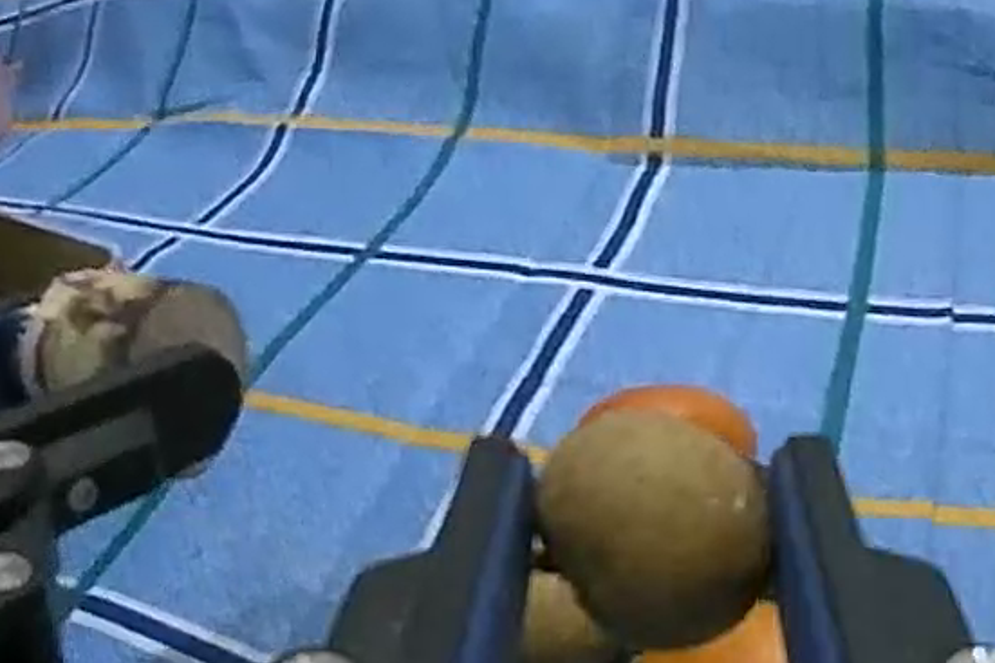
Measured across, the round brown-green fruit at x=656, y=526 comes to 3cm.
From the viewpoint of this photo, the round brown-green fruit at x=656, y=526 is 11cm away.
